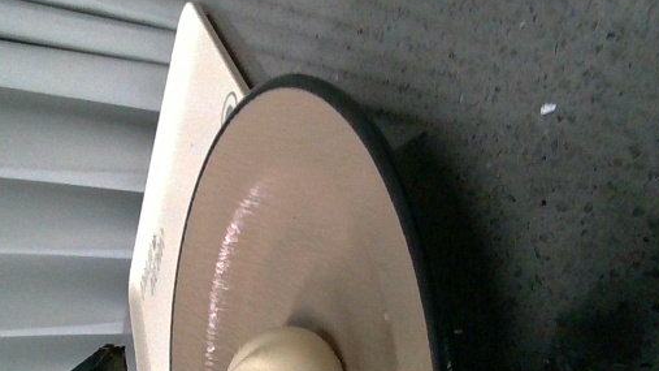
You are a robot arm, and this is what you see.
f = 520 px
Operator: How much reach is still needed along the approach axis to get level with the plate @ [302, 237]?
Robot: 0.112 meters
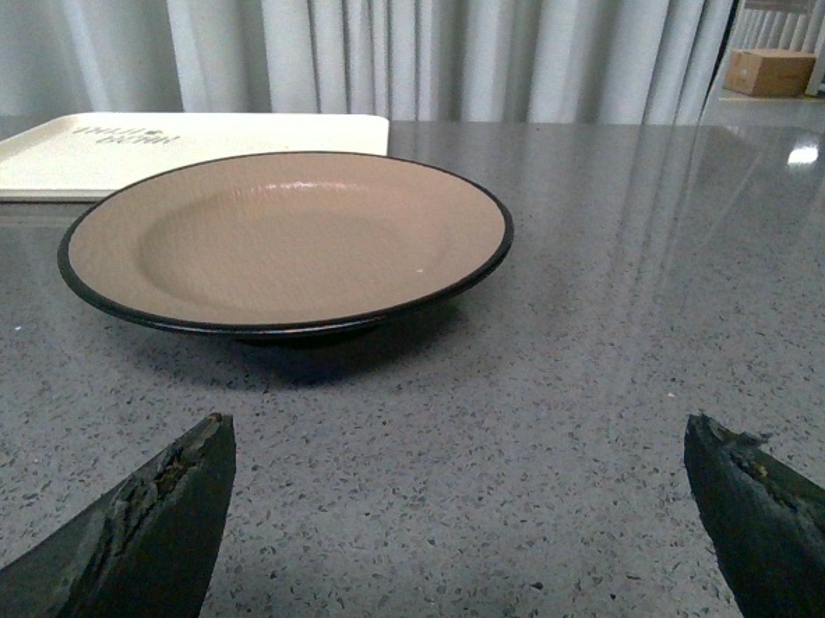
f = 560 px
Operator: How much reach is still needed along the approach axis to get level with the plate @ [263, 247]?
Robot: 0.222 meters
